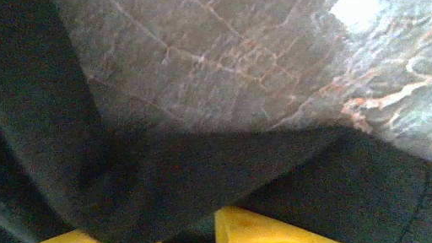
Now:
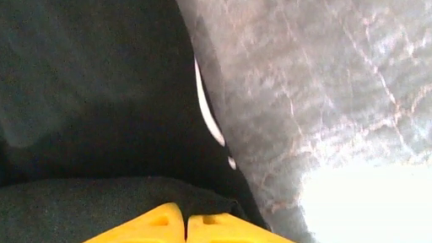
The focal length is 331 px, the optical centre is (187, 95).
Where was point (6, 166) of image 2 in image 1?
out of view
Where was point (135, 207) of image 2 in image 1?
moved
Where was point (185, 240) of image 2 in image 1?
on the gripper
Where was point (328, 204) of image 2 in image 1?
out of view
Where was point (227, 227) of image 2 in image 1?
on the gripper
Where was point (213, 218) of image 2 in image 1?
on the gripper
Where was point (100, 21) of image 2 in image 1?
out of view
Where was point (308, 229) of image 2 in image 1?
out of view
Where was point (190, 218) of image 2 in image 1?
on the gripper
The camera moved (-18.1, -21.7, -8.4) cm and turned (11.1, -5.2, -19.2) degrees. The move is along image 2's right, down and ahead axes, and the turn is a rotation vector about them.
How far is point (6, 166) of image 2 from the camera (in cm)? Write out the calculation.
In image 1: out of view, so can't triangulate
Depth ≈ 16.5 cm
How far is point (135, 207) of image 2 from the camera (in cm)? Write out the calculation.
In image 1: it moved, so can't triangulate
Depth ≈ 11.3 cm
